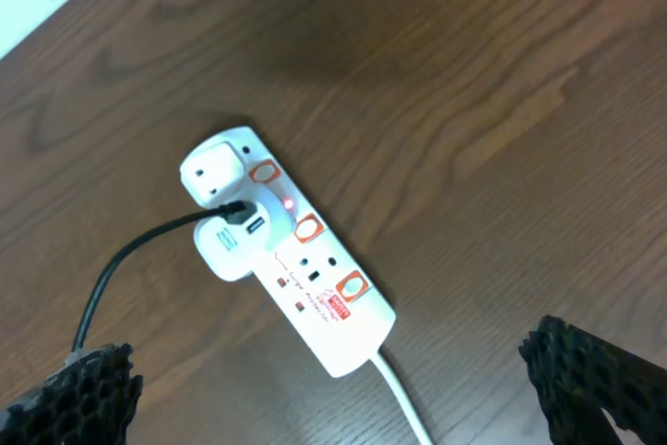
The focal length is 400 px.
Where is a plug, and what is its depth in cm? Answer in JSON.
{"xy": [237, 236], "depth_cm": 27.5}
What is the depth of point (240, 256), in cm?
27.5
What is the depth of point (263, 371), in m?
0.325
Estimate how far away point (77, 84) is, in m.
0.366
